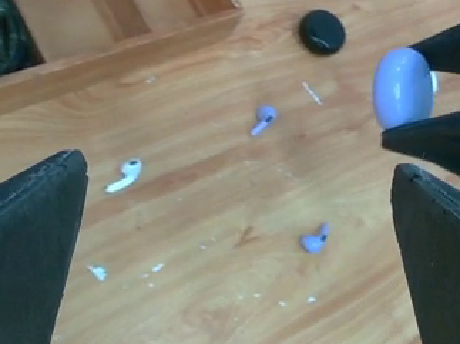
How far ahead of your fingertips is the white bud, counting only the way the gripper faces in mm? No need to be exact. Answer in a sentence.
Along the tool axis, the white bud sits beyond the tool tip by 139mm.
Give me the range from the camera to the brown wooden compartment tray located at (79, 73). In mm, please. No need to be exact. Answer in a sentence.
The z-distance from the camera to the brown wooden compartment tray is 405mm.
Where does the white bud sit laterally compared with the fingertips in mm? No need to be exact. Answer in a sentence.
In the left-right direction, the white bud is displaced from the claw by 81mm to the left.
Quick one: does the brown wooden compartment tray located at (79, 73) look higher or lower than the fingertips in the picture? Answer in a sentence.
In the picture, the brown wooden compartment tray located at (79, 73) appears higher than the fingertips.
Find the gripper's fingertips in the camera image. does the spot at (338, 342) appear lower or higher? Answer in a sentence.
In the camera image, the spot at (338, 342) appears lower than the gripper's fingertips.
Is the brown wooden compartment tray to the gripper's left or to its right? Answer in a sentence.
In this image, the brown wooden compartment tray sits on the gripper's left.
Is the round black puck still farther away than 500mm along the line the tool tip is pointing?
nope
